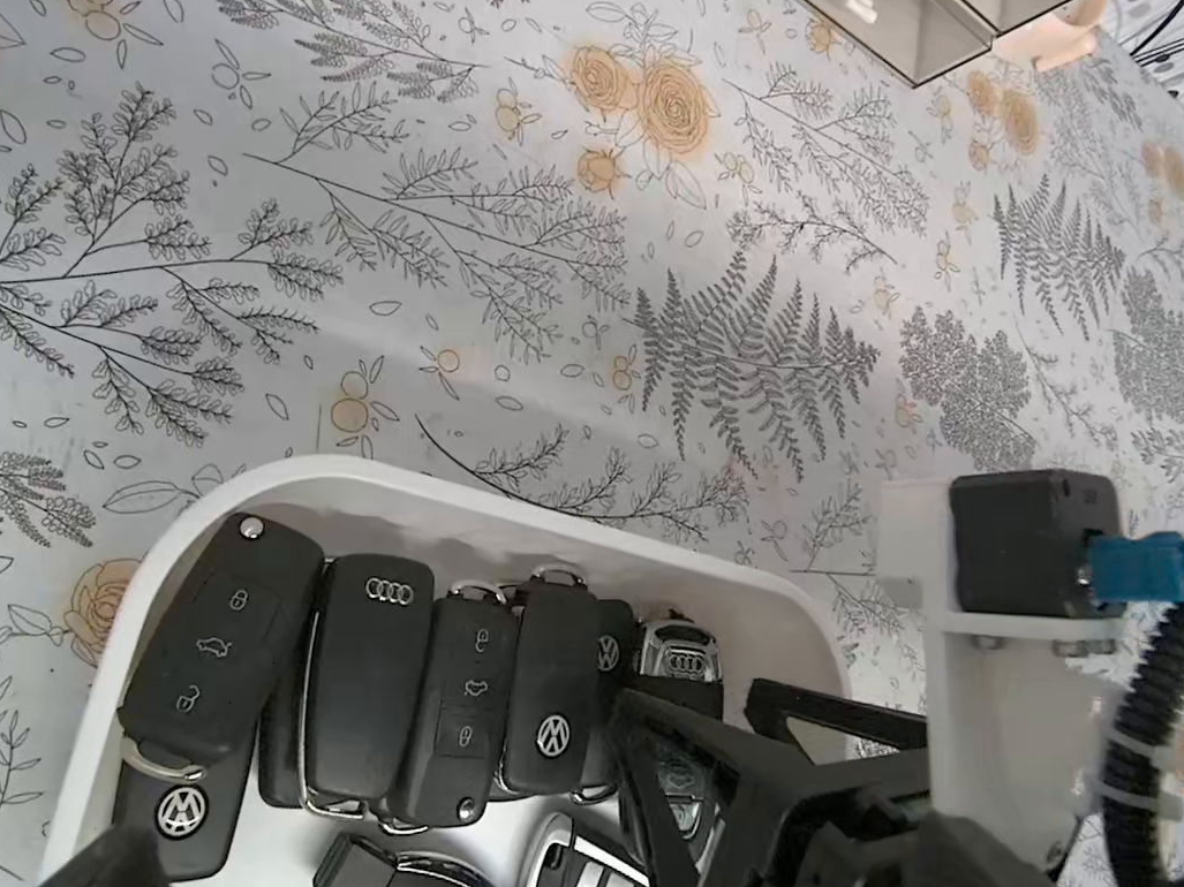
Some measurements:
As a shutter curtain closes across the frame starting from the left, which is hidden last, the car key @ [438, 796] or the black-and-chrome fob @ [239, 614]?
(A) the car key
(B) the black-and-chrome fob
(A)
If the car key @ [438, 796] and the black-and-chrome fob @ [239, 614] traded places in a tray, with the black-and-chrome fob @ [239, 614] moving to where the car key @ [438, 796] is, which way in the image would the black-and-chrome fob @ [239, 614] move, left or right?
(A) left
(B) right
(B)
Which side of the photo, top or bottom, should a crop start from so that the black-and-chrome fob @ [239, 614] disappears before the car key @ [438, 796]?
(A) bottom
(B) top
(B)
